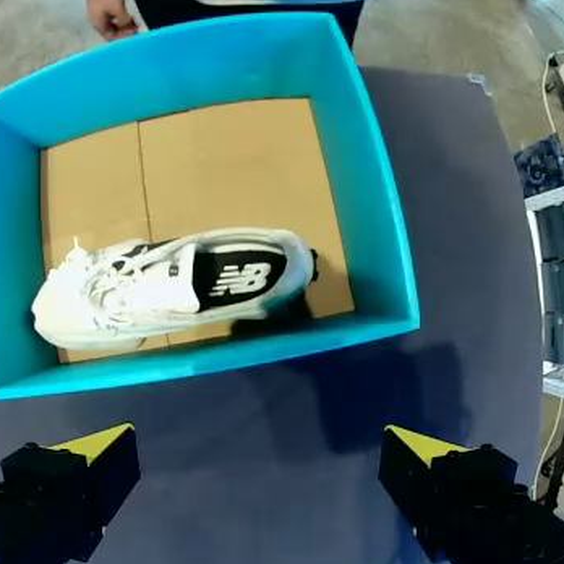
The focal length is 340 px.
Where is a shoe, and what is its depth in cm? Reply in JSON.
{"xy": [114, 297], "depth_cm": 27.2}
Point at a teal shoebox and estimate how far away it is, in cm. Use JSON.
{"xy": [250, 55], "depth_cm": 27.6}
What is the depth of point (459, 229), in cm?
38.0
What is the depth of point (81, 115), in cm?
30.9
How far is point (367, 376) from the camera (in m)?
0.38
